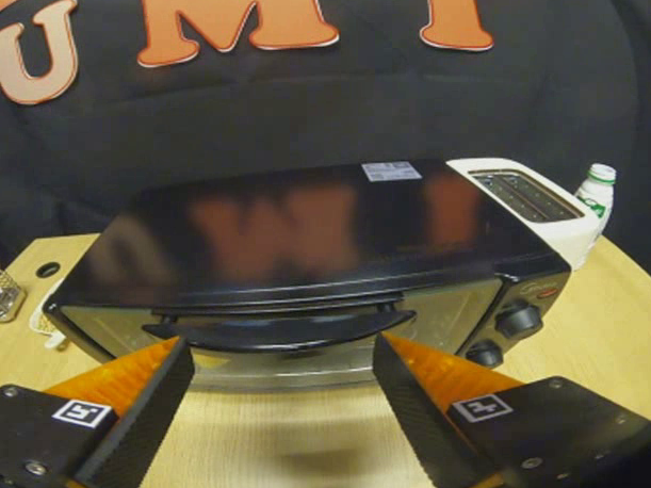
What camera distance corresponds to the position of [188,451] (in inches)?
10.52

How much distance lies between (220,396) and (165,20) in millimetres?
751

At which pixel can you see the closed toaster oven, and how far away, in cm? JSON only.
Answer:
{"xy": [315, 274], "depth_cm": 21.2}

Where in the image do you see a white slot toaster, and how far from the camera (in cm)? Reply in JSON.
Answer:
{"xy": [534, 199], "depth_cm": 38.4}

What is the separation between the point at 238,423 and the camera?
0.992 ft

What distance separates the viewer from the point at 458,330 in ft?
0.778

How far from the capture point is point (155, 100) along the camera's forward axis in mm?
624

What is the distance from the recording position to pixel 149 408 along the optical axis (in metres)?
0.092

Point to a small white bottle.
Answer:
(596,194)

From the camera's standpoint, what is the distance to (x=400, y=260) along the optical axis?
0.219m

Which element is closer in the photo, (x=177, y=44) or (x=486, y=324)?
(x=486, y=324)

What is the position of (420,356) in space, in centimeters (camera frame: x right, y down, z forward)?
(3.9, 5.2, 13.0)

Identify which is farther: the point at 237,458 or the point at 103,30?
the point at 103,30

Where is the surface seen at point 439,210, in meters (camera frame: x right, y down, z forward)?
(0.093, -0.030, 0.273)

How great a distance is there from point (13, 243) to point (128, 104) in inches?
28.74

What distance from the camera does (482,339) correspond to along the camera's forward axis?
0.248 metres

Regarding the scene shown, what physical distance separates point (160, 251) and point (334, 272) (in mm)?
132

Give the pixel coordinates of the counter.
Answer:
(635, 327)

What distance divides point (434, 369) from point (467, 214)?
18.2cm

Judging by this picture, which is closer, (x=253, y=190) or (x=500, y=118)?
(x=253, y=190)

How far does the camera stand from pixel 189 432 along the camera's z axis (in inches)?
11.30
